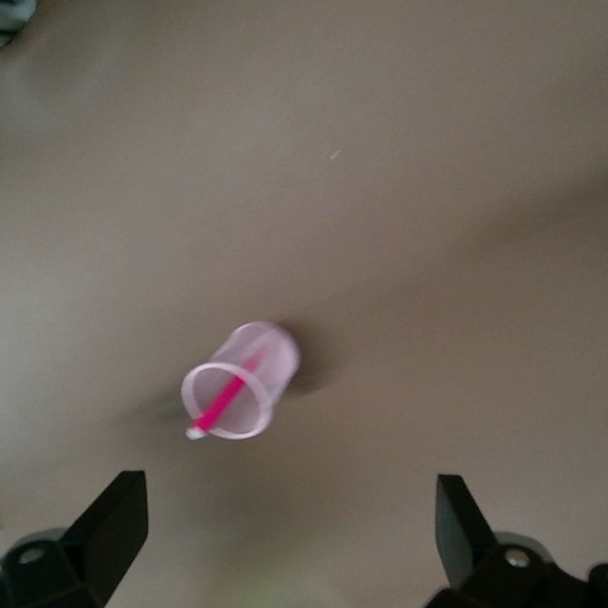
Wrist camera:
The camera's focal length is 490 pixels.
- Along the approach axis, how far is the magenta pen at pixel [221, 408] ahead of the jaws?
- About 32.3 cm
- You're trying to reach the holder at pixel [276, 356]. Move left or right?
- Left
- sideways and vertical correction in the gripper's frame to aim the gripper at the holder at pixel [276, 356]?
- Left: 3.9 cm / down: 3.1 cm
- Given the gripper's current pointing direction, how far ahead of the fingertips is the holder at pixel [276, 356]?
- About 33.8 cm
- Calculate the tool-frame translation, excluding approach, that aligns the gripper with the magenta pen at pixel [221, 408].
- Left: 9.4 cm / down: 8.1 cm
